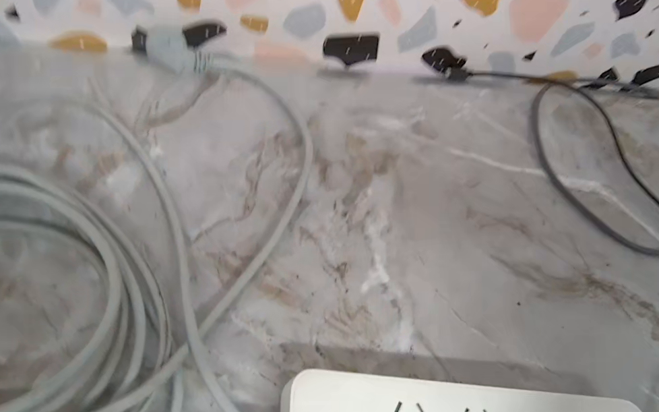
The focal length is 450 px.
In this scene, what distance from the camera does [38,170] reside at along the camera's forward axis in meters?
0.318

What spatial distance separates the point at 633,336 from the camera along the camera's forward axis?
370 mm

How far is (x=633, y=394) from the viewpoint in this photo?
1.125 feet

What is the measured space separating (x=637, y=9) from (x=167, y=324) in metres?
0.508

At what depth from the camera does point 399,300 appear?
1.105ft

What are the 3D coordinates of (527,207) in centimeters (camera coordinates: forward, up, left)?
(41.8, -0.3, -16.9)

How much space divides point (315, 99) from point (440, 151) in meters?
0.123

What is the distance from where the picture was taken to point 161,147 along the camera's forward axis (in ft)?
1.172

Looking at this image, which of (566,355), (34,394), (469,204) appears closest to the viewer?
(34,394)

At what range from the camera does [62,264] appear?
28.5 cm

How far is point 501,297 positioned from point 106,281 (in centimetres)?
28.8

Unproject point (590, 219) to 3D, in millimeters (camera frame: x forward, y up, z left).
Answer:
(426, -13, -225)

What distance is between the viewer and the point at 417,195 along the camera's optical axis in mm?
394

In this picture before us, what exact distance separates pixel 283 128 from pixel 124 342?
214 mm

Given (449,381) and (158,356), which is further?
(449,381)

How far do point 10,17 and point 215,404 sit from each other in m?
0.327

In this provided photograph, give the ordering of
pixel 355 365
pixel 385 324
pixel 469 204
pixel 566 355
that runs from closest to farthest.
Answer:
pixel 355 365 → pixel 385 324 → pixel 566 355 → pixel 469 204

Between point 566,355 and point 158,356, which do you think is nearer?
point 158,356

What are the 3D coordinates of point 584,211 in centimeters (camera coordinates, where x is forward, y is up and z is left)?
(42.9, -0.7, -22.2)

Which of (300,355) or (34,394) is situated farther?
(300,355)

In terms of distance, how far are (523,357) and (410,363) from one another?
0.286ft

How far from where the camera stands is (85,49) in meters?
0.386

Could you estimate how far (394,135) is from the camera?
428mm
